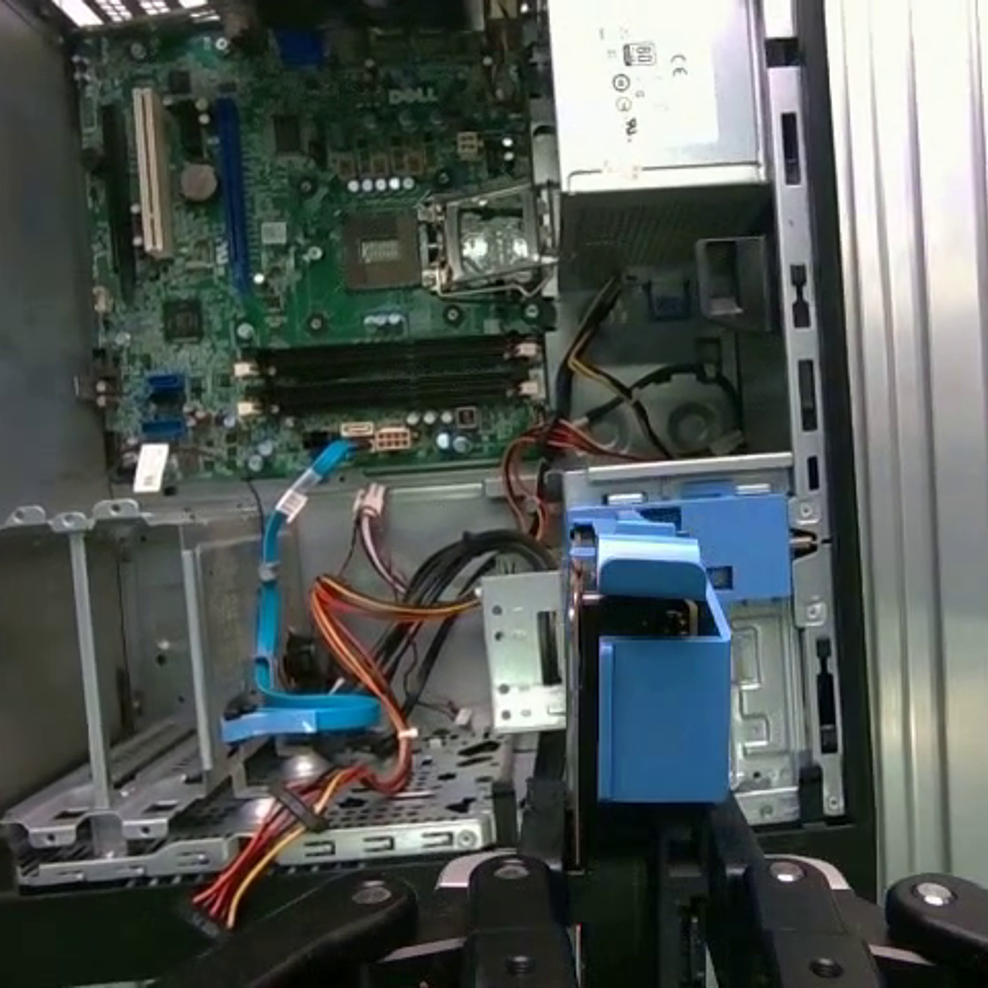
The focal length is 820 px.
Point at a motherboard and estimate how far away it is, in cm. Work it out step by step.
Pixel: (278, 320)
Edges: (94, 258), (526, 242)
Apparent size = sqrt((526 - 94)**2 + (258 - 242)**2) = 432 px
Physical size ~ 23.5 cm
Distance = focal length * physical size / apparent size = 820 * 23.5 / 432 = 44.6 cm
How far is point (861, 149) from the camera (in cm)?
47.1
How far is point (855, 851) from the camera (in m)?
0.303
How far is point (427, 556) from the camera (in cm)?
45.9
